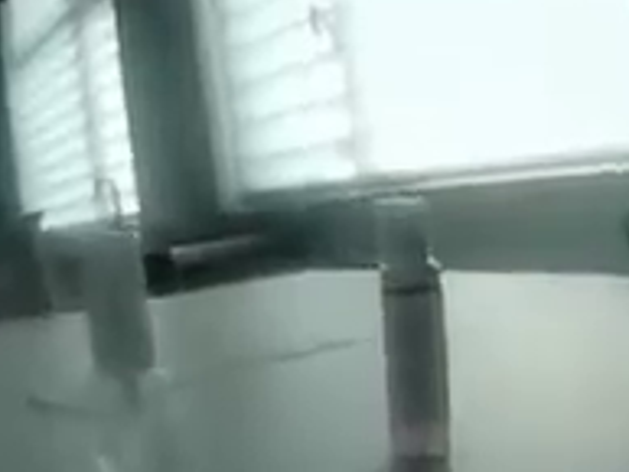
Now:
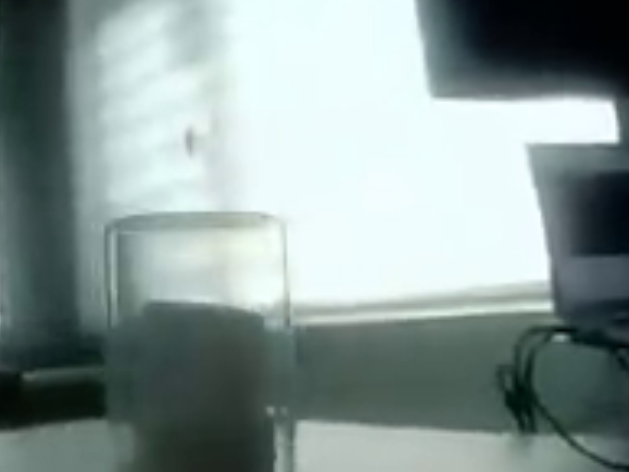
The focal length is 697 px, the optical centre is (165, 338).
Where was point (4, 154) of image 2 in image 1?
[130, 47]
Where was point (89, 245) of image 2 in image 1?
[223, 128]
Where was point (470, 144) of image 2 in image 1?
[584, 3]
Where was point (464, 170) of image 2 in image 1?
[580, 29]
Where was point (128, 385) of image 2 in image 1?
moved
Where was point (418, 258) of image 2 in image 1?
[544, 120]
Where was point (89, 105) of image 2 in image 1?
out of view
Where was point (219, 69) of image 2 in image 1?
out of view
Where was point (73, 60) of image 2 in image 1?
out of view
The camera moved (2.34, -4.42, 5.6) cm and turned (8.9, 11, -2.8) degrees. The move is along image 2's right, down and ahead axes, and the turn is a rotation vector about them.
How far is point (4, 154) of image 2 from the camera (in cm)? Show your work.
In image 1: (130, 47)
Lens distortion: too large to triangulate
Estimated depth ≈ 247.8 cm
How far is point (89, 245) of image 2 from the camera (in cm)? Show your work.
In image 1: (223, 128)
Lens distortion: too large to triangulate
Estimated depth ≈ 212.2 cm
